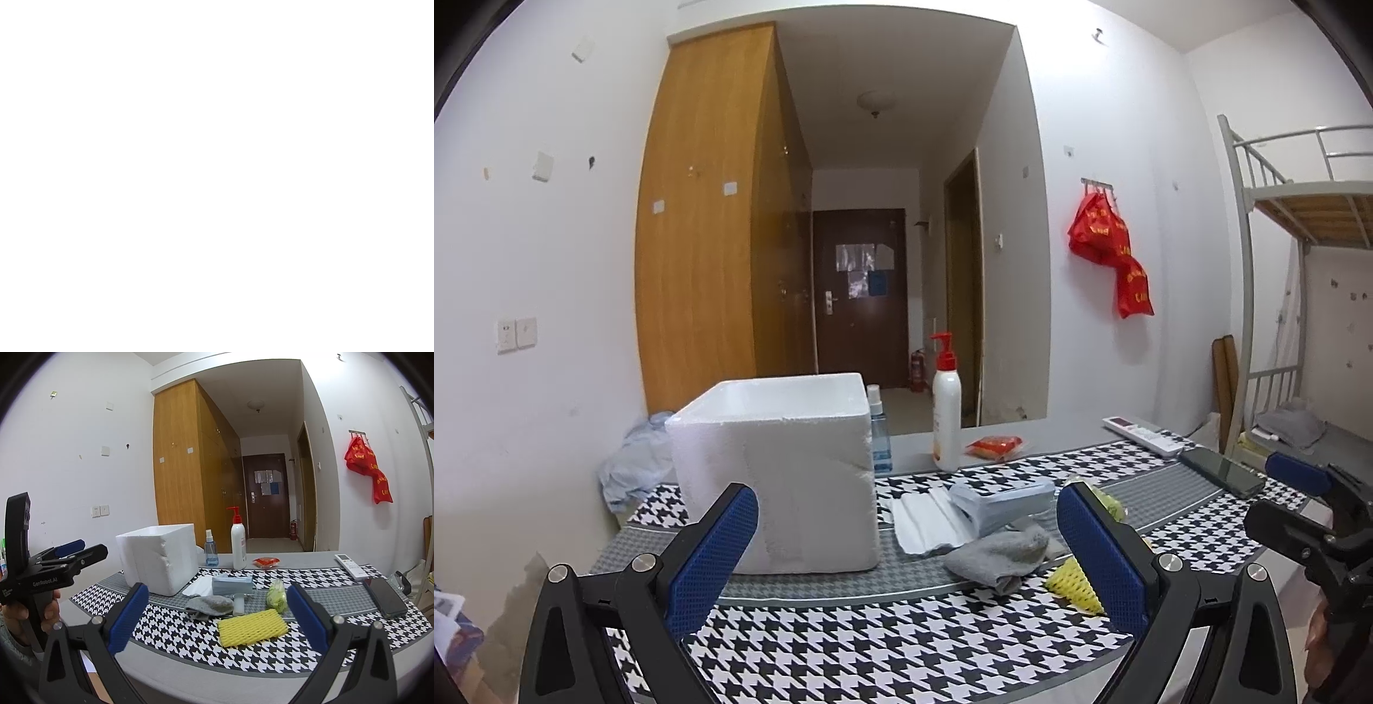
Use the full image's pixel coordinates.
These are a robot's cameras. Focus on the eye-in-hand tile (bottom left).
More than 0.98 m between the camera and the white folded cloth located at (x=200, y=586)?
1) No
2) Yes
1
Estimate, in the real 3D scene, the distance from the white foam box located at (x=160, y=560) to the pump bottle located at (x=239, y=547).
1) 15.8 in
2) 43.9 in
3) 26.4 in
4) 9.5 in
4
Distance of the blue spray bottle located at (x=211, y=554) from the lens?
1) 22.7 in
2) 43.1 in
1
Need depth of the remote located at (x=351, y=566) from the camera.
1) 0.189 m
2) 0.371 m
2
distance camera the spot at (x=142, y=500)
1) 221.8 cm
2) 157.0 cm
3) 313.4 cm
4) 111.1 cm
2
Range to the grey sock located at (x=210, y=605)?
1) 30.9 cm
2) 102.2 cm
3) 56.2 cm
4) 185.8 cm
1
